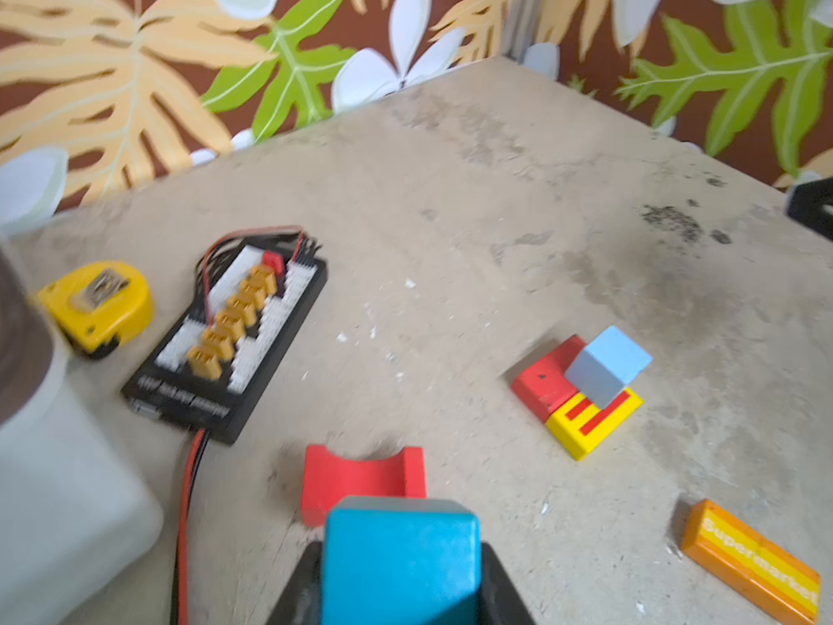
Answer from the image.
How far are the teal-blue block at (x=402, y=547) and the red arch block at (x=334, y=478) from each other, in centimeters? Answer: 14.5
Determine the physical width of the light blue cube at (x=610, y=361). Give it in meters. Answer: 0.041
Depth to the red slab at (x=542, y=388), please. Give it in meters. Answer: 0.269
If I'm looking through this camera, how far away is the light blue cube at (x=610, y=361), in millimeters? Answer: 248
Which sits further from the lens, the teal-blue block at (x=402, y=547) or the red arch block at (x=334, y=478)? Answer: red arch block
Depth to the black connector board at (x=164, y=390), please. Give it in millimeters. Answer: 242
